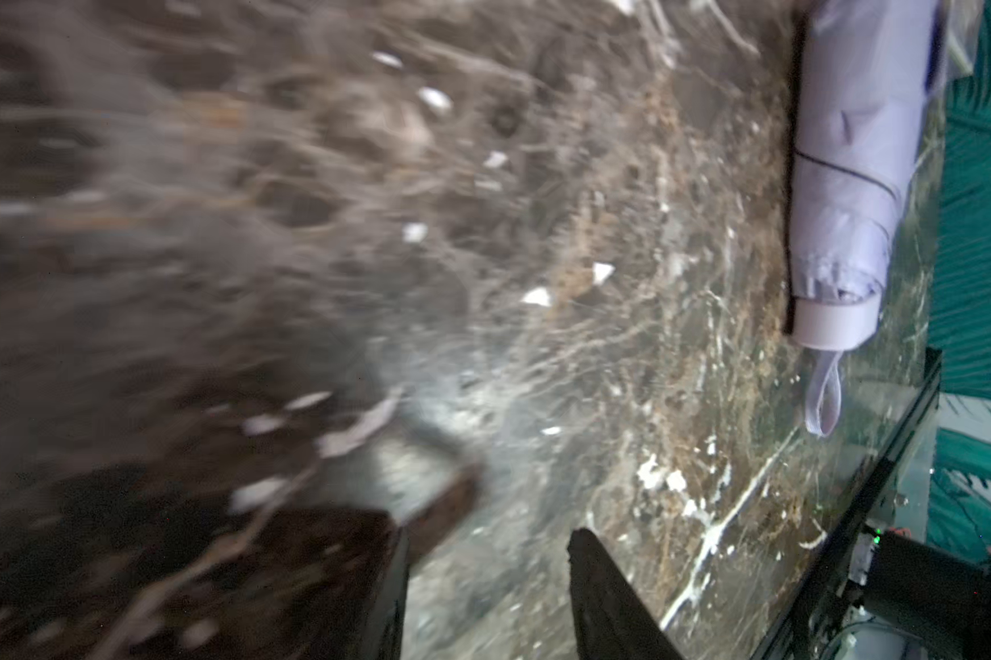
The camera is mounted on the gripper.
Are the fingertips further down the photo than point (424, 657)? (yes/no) no
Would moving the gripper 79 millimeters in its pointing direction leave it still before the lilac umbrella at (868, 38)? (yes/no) yes
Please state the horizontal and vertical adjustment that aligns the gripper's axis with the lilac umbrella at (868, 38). right 16.1 centimeters, up 11.8 centimeters
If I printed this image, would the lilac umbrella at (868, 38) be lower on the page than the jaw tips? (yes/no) no
